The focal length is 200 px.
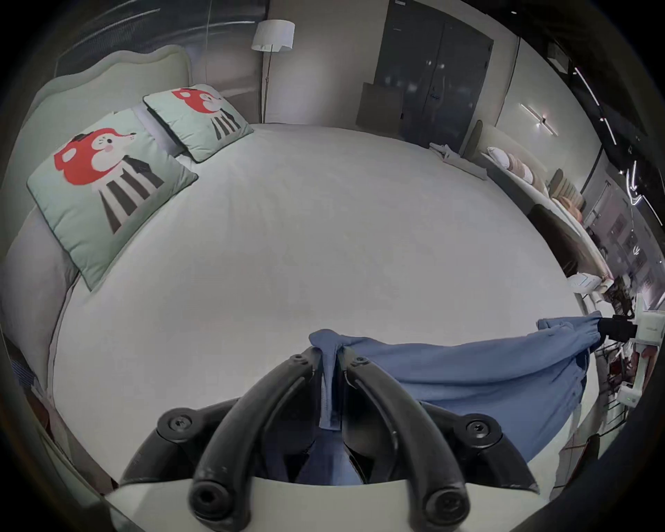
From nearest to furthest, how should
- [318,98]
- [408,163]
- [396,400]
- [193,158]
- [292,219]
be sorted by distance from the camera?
[396,400], [292,219], [193,158], [408,163], [318,98]

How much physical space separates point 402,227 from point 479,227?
0.291 meters

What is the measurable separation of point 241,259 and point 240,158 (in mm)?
457

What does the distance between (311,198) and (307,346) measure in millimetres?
311

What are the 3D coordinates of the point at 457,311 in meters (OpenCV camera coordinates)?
(0.204, 0.075, 0.277)

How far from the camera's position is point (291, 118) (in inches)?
78.22

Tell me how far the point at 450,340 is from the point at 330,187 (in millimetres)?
409

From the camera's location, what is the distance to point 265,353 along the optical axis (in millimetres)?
210

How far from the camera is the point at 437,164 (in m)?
0.768

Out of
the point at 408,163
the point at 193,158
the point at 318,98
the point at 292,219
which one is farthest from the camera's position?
the point at 318,98

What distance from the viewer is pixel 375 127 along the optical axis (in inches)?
55.71

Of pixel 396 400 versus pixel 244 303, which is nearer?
pixel 396 400

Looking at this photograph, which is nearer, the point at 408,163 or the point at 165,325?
the point at 165,325

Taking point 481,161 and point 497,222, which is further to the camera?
point 481,161

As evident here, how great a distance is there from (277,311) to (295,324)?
0.030 m

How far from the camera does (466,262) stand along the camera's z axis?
354mm

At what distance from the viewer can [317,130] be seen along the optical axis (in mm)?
847

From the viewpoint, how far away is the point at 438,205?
19.18 inches

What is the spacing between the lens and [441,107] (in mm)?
1772

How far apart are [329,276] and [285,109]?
2.580 meters

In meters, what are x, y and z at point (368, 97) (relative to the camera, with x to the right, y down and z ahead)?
(0.299, -1.413, 1.245)

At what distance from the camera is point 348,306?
10.39 inches

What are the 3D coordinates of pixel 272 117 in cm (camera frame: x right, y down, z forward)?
(-76.2, -187.5, 195.2)
